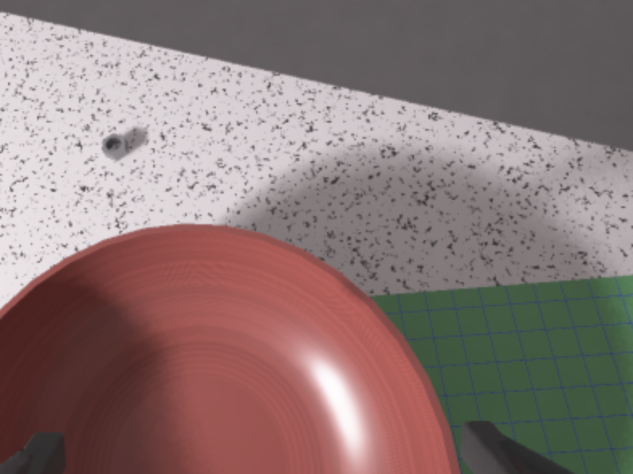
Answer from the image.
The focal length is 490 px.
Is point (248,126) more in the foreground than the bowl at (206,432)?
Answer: No.
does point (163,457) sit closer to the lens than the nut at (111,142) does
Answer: Yes.
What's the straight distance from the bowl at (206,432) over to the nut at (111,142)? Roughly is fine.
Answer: About 16 cm apart.
